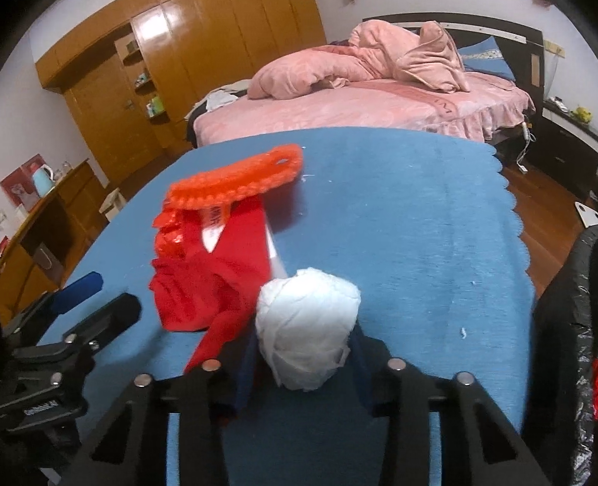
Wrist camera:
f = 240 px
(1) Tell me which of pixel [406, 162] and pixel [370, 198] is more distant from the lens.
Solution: pixel [406, 162]
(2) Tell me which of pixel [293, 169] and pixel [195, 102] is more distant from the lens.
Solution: pixel [195, 102]
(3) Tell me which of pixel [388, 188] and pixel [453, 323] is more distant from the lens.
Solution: pixel [388, 188]
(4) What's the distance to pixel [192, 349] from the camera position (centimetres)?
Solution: 13.4
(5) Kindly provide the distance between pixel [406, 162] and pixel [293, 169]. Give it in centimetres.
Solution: 15.4
